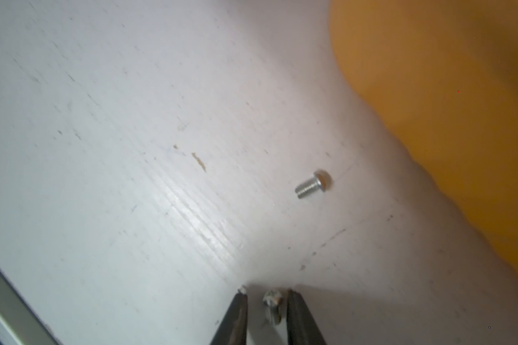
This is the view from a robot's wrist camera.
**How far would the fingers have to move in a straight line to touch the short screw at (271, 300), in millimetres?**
4 mm

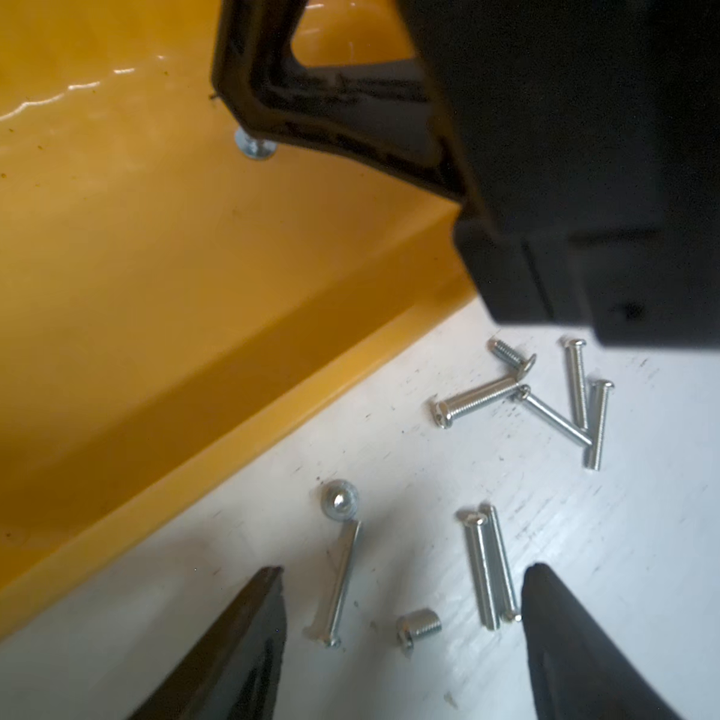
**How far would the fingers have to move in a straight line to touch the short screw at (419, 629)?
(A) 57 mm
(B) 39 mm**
B

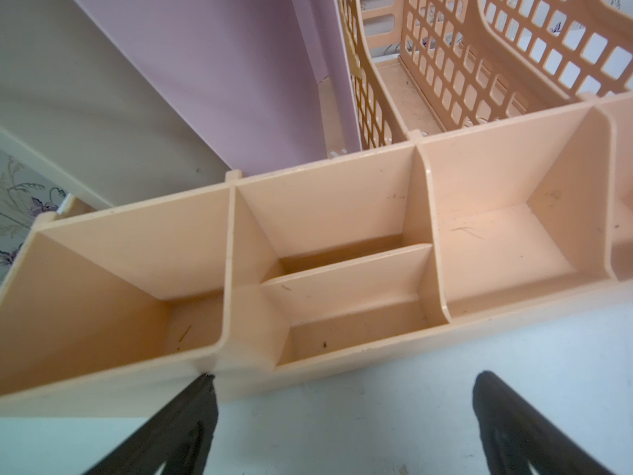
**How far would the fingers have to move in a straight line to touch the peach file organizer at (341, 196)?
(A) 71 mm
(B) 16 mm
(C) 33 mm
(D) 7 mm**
A

